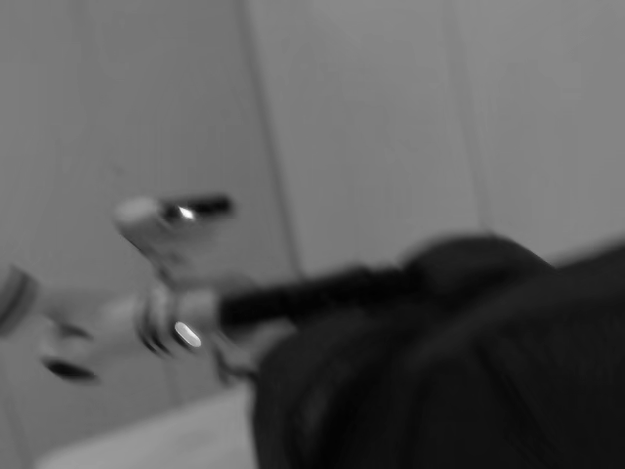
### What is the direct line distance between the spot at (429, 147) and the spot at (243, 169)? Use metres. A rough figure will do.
0.7

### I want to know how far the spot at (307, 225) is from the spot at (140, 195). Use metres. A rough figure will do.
0.4

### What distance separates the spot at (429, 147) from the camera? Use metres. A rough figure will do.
0.8

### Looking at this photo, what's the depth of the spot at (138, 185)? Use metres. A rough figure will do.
1.3

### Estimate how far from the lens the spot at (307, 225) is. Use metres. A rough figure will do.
1.2

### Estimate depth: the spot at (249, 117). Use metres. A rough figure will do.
1.3

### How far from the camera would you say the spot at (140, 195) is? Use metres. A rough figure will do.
1.3

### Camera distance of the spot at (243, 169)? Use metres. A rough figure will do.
1.3

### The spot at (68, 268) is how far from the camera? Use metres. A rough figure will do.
1.3

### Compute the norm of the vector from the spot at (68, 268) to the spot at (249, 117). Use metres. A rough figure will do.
0.5

